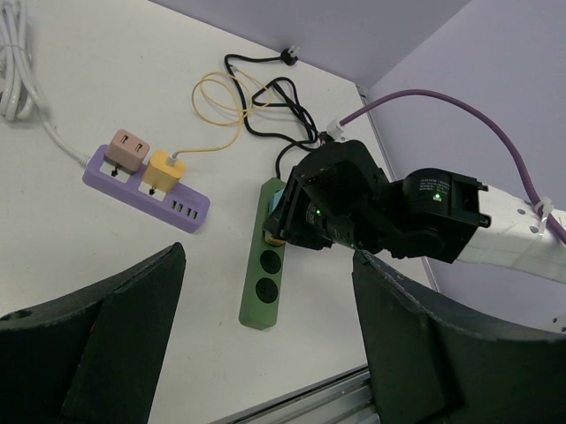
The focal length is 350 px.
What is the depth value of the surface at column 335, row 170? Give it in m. 0.319 meters
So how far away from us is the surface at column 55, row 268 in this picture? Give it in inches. 14.8 inches
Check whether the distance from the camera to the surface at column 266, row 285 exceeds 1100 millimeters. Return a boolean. false
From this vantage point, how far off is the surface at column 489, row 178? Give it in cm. 78.0 centimeters
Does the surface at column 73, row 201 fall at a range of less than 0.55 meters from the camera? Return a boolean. true
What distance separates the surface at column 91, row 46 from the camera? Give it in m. 0.517 meters
